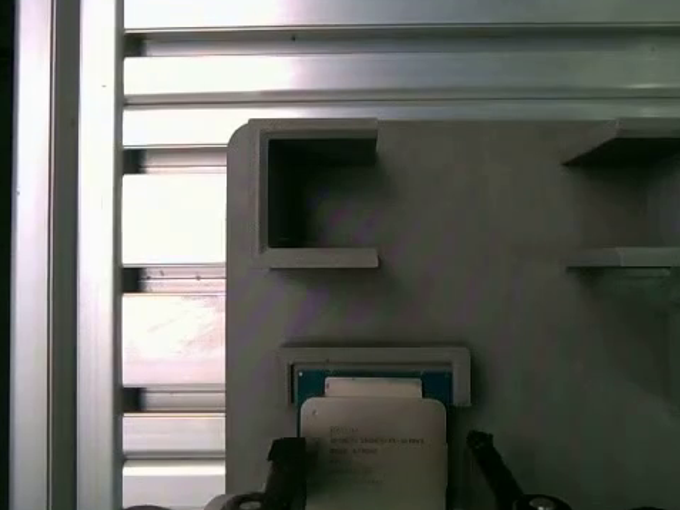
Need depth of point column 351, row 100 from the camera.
approx. 19.0cm

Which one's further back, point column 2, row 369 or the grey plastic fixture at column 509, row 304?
point column 2, row 369

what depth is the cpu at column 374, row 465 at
approx. 16.5cm

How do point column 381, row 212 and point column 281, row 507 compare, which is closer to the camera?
point column 281, row 507

